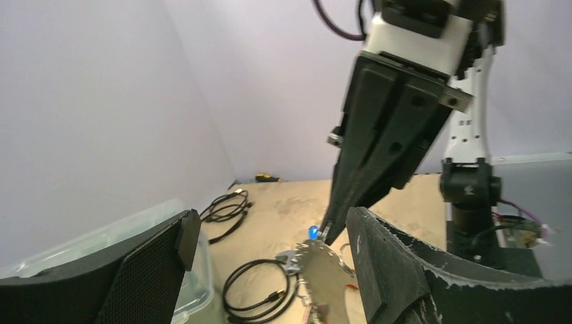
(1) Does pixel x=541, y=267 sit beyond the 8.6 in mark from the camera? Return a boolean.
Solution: True
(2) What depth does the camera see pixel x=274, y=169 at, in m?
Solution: 1.07 m
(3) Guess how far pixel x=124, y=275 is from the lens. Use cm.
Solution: 8 cm
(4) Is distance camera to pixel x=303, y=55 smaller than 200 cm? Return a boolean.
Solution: True
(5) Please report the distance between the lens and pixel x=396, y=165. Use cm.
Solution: 22 cm
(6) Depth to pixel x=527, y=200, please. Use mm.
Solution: 570 mm
